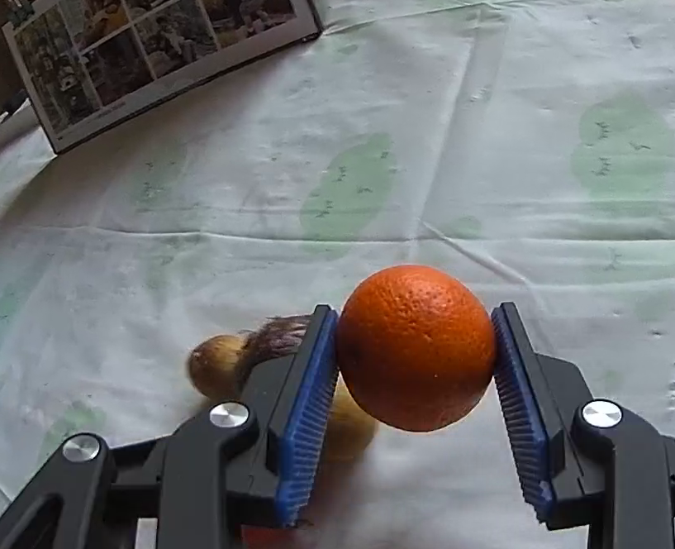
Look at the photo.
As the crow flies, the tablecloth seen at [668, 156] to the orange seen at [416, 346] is 143 millimetres.
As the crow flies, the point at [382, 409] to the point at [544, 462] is 47 millimetres.
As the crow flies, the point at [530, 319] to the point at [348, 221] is 95 millimetres.
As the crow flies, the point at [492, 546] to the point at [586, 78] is 207 millimetres.
